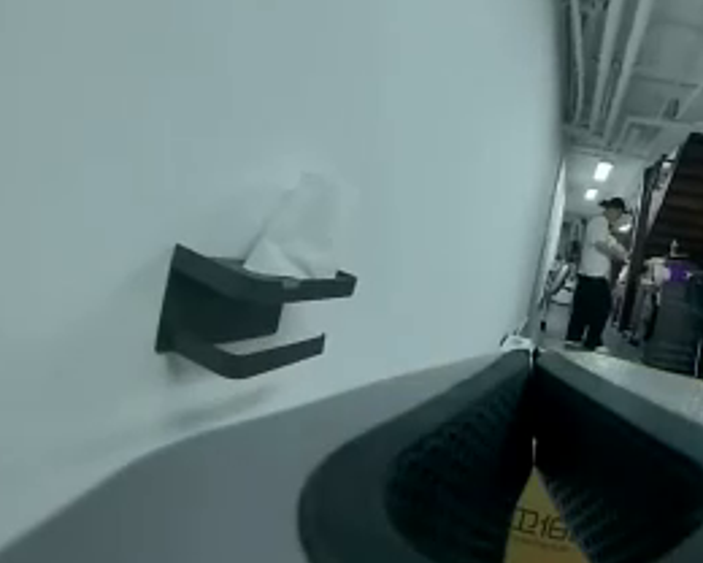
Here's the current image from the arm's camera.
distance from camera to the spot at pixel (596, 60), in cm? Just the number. 216.1
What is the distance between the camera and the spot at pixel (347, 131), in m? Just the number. 0.539
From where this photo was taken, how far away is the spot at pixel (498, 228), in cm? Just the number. 162.3
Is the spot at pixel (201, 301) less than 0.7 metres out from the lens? Yes.
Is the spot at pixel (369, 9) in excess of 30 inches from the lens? No.
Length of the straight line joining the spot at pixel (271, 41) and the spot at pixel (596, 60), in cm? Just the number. 277.7
